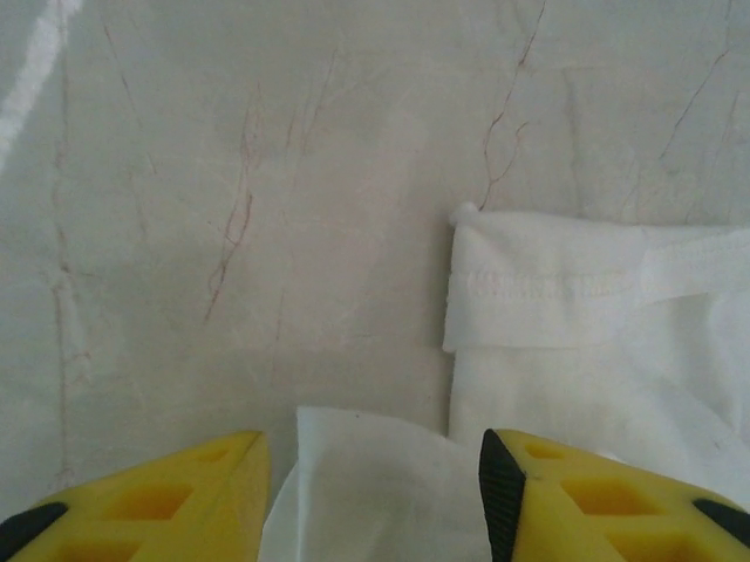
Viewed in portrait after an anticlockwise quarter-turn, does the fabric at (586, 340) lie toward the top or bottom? top
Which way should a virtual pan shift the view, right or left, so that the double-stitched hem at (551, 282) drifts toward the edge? left
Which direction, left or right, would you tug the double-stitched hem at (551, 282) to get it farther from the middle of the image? right
